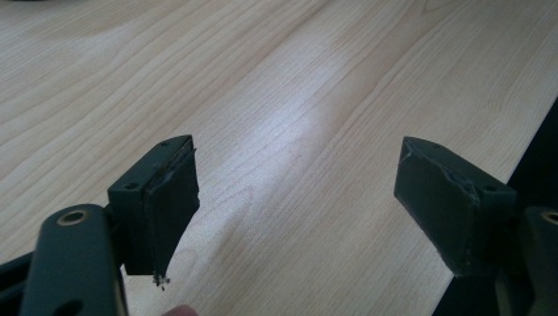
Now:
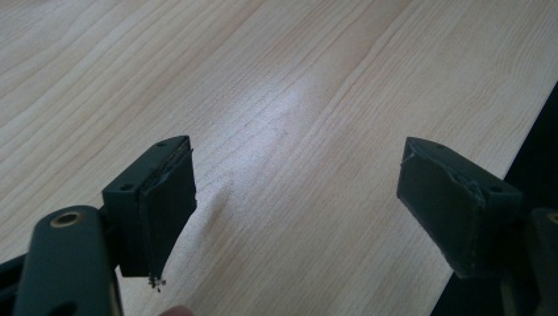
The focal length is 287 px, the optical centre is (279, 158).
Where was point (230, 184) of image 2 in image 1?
[249, 199]
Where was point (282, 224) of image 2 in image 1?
[294, 236]
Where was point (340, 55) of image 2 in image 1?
[349, 89]
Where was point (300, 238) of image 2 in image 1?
[310, 250]
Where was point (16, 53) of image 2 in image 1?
[70, 76]
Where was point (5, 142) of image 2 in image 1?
[56, 152]
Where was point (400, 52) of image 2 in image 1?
[403, 88]
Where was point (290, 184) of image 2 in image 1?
[302, 201]
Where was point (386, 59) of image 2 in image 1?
[390, 95]
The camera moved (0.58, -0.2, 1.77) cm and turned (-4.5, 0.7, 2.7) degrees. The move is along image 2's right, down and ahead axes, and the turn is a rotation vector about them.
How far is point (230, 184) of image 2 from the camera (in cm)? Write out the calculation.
Match in image 1: (249, 199)
Lens distortion: small
Without the rotation = (249, 199) rotated by (4.5, -0.7, -2.7) degrees = (247, 178)
Disparity in x = 247 - 230 = 17 px
Pixels from centre = 247 - 279 = -32 px
Depth = (focal length * move right - pixels from centre * move ahead) / disparity = (287 * 0.58 - (-32) * 1.77) / 17 = (166.46 - (-56.64)) / 17 = 223.1 / 17 = 13.1 cm
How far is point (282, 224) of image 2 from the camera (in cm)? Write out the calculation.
Match in image 1: (294, 236)
Lens distortion: small
Without the rotation = (294, 236) rotated by (4.5, -0.7, -2.7) degrees = (293, 212)
Disparity in y = 212 - 224 = -12 px
Pixels from centre = 212 - 158 = 54 px
Depth = (focal length * move down - pixels from centre * move ahead) / disparity = (287 * (-0.2) - 54 * 1.77) / (-12) = (-57.4 - 95.58) / (-12) = -152.98 / (-12) = 12.7 cm
